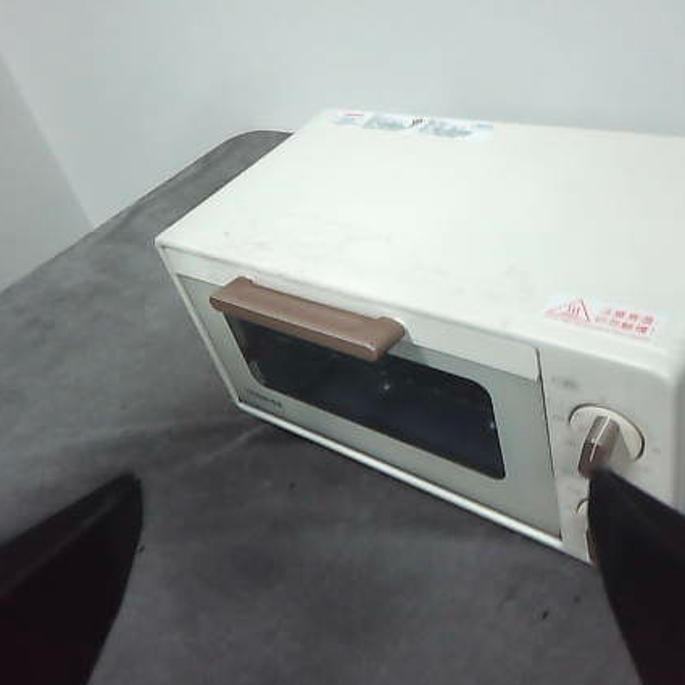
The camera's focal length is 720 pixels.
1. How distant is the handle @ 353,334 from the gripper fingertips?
271 mm
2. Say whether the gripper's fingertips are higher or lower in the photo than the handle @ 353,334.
lower
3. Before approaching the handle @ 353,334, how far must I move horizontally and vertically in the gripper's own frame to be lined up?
6 mm to the left and 78 mm down
